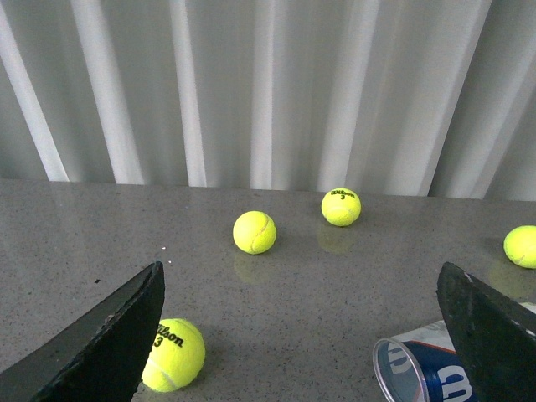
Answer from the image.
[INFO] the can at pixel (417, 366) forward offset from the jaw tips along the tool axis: 0.086 m.
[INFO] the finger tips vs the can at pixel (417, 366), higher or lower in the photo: Higher.
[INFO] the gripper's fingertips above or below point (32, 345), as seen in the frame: Above.
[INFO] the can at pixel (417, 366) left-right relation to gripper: Right.
